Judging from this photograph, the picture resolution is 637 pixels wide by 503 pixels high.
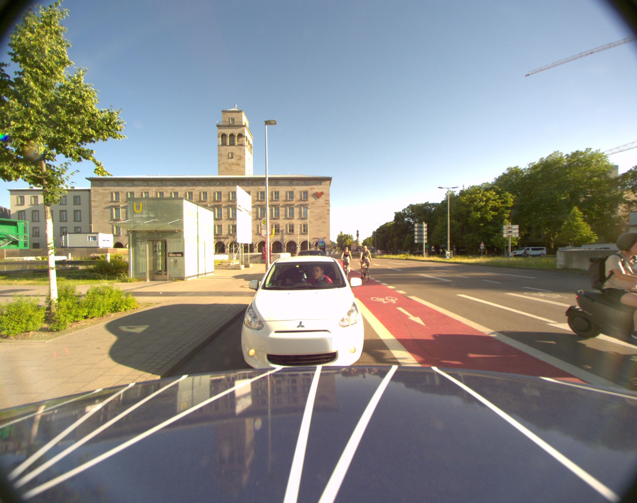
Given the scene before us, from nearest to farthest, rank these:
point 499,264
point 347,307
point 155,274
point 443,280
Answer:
1. point 347,307
2. point 443,280
3. point 155,274
4. point 499,264

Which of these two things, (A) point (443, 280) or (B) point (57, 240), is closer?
(A) point (443, 280)

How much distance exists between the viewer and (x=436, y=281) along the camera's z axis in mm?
11081

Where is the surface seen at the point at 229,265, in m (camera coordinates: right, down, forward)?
(-7.71, 0.98, 19.05)

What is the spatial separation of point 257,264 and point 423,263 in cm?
1890

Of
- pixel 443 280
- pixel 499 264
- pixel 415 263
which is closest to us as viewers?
pixel 443 280

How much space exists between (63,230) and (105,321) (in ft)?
269

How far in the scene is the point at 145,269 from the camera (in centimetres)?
1125

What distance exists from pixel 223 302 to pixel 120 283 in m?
7.82

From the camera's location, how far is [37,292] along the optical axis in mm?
8760

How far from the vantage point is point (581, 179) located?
55.3 m

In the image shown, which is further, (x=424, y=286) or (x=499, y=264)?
(x=499, y=264)

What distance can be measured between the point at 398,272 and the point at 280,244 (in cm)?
4668

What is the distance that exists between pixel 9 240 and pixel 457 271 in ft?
259

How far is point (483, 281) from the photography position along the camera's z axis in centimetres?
1060

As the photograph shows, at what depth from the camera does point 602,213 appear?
49.3 meters

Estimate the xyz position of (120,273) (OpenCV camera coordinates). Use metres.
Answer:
(-12.79, 1.24, 14.37)

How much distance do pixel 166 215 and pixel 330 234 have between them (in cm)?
4623

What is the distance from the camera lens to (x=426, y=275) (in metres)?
13.7

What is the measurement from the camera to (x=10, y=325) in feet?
12.7

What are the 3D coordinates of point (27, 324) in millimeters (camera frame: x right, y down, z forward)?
(-5310, 1274, 4070)

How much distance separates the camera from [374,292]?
28.9ft

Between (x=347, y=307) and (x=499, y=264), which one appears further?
(x=499, y=264)
